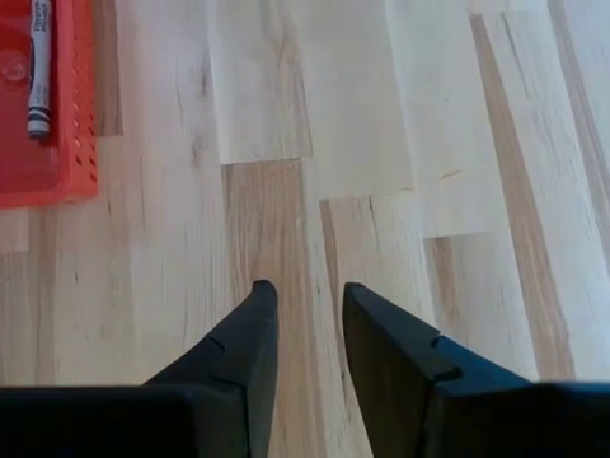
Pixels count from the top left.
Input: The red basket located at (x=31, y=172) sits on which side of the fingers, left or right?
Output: left
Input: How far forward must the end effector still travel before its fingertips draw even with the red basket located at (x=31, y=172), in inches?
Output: 3.4
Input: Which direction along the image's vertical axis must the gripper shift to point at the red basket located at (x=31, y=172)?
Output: up
